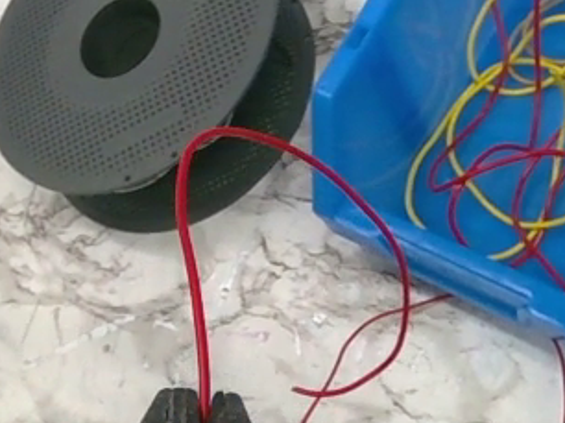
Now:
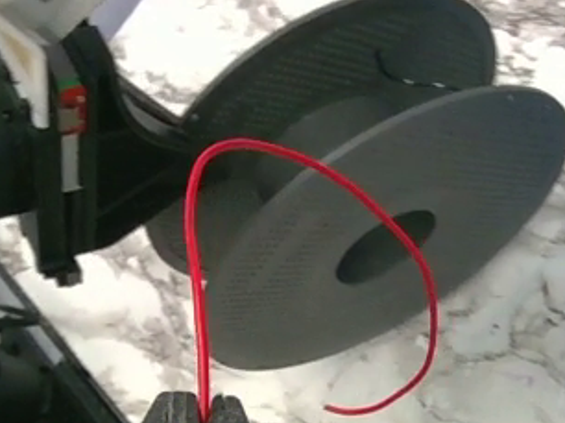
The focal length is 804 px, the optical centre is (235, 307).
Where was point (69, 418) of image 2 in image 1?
out of view
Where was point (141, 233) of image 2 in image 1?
out of view
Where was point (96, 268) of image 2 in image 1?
out of view
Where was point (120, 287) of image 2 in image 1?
out of view
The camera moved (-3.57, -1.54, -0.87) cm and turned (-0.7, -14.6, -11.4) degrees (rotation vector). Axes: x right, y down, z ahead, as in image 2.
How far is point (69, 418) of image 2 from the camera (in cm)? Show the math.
Same point in image 1: out of view, so can't triangulate
Depth ~ 62.8 cm
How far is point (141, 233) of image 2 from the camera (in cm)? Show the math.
Same point in image 1: out of view, so can't triangulate
Depth ~ 66.5 cm
